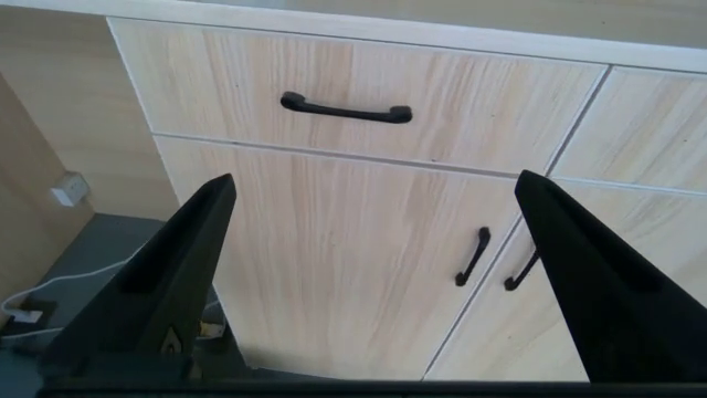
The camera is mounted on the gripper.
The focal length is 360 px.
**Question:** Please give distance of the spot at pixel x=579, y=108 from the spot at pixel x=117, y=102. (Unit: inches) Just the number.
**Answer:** 44.2

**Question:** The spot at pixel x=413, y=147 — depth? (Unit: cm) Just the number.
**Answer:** 42.2

